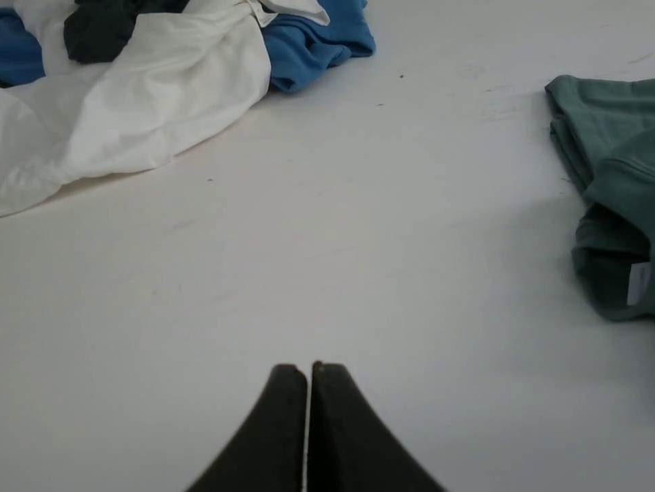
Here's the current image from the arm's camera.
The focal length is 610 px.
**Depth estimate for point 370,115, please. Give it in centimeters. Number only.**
45.4

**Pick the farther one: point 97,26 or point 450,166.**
point 97,26

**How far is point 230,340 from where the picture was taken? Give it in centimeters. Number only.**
29.7

